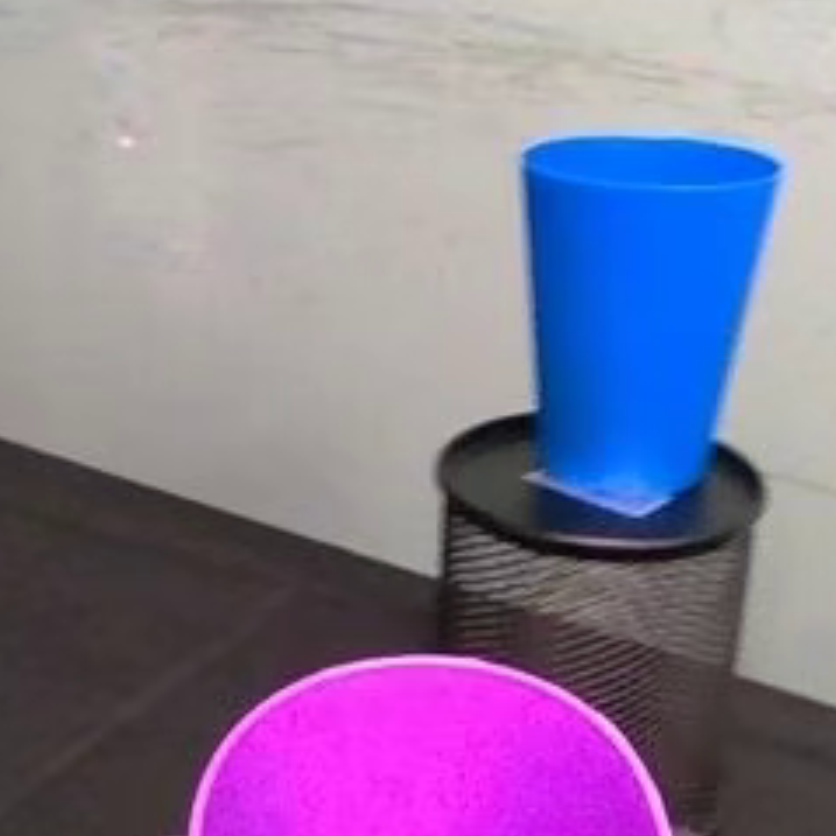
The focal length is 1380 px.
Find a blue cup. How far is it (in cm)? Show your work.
Position in the image: (648, 225)
Edge pixels: (533, 323), (739, 323)
Span in pixels = 739 - 533 = 206 px
Physical span: about 5.0 cm
Distance from the camera = focal length * physical span / span in pixels = 1380 * 5.0 / 206 = 33.5 cm
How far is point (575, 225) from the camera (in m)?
0.326
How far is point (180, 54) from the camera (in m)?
0.848
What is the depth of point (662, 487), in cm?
35.4
